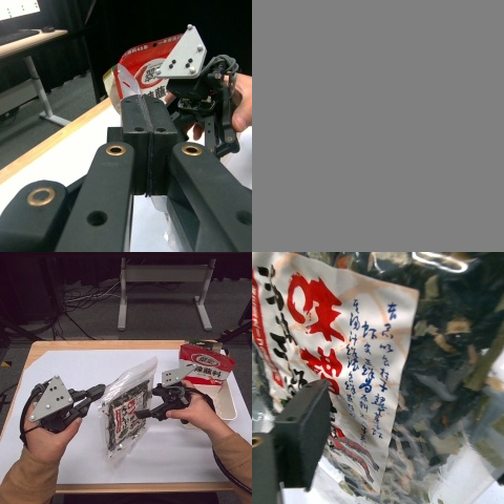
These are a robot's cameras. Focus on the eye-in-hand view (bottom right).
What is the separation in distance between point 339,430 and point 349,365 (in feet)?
0.157

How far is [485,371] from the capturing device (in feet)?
0.215

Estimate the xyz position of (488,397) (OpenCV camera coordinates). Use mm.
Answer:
(33, 6, 68)

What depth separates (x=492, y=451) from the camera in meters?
0.076

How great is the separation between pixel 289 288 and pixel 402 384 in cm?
7.3

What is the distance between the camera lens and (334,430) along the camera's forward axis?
137mm

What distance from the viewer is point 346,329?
8.7 cm

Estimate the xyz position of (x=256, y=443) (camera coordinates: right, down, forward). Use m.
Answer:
(-0.037, 0.020, 0.068)

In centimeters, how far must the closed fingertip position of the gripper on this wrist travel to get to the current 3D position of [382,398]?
0.6

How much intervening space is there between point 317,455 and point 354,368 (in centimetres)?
3.9

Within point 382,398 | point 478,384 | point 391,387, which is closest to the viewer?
point 478,384

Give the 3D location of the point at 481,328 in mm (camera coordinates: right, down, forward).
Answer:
(32, -16, 71)

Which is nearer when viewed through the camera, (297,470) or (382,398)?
(297,470)

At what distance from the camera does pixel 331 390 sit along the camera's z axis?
114 millimetres

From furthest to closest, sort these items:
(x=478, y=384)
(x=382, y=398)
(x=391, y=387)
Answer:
(x=382, y=398)
(x=391, y=387)
(x=478, y=384)

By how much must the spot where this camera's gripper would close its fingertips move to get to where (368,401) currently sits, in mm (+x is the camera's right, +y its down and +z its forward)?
(-13, 6, 7)

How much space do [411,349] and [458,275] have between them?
0.104ft

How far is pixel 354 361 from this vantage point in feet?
0.303

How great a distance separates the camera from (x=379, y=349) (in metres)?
0.082

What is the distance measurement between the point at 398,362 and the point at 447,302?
0.088ft

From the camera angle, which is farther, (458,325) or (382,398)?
(382,398)

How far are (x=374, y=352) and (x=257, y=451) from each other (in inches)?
1.91

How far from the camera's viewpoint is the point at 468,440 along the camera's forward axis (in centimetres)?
7.8

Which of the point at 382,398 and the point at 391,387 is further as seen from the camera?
the point at 382,398

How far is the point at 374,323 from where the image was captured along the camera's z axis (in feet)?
0.294

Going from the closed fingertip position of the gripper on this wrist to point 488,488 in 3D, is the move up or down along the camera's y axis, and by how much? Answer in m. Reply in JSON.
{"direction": "down", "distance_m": 0.083}

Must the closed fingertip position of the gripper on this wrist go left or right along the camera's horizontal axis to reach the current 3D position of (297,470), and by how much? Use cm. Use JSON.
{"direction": "left", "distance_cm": 3.4}
